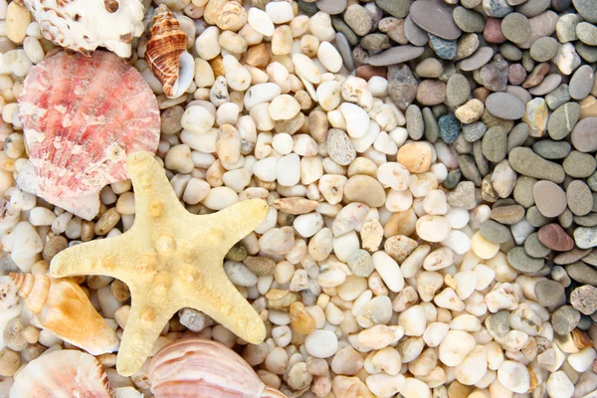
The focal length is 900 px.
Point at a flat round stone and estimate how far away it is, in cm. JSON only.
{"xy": [396, 56], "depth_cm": 42.3}
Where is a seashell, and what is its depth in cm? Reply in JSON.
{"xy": [83, 126], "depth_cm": 40.4}
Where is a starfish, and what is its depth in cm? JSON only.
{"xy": [169, 262], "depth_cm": 39.4}
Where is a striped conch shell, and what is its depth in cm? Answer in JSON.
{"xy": [66, 312], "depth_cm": 40.0}
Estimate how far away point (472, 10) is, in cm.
41.8
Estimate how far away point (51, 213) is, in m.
0.416
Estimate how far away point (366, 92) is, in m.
0.422
